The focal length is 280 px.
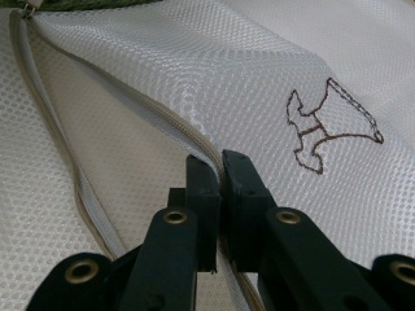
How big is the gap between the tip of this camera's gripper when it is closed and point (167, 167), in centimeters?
5.6

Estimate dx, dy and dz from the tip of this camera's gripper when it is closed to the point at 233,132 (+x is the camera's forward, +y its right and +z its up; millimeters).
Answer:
(27, 10, 18)

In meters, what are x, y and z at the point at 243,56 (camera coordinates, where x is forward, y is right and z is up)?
(0.172, 0.021, 0.060)

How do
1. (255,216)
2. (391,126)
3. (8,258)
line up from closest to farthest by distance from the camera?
1. (255,216)
2. (8,258)
3. (391,126)

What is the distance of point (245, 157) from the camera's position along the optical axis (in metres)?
0.103

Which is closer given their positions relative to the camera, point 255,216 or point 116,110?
point 255,216

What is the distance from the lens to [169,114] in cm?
12.3

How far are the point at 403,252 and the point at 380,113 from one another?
0.375 feet

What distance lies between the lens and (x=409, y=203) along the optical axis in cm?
17.5

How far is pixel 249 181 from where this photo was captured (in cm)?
8.4

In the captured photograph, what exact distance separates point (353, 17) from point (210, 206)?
0.317 m

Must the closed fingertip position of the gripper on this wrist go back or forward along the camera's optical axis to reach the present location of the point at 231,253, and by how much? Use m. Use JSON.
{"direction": "back", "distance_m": 0.030}

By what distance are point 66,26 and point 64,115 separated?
67 mm

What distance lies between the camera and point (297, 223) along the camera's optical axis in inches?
2.76

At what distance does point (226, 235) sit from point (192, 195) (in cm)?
1.8

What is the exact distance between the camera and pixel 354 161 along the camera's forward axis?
6.73 inches

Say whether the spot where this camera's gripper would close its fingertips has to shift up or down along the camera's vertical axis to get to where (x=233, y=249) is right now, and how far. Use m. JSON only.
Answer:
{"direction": "down", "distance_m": 0.020}

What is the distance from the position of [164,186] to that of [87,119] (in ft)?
0.222

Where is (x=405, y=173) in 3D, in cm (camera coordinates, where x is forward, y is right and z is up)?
(18.1, 12.2, -1.1)

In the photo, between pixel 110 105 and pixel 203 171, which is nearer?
pixel 203 171

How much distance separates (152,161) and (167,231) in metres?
0.104

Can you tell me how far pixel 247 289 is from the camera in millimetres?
88

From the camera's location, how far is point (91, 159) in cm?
16.6

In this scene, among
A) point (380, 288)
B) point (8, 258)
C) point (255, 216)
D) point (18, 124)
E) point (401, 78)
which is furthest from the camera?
point (401, 78)

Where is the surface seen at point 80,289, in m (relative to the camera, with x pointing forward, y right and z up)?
(0.051, -0.024, -0.025)

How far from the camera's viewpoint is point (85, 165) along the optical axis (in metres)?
0.163

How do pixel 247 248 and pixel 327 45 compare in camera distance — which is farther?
pixel 327 45
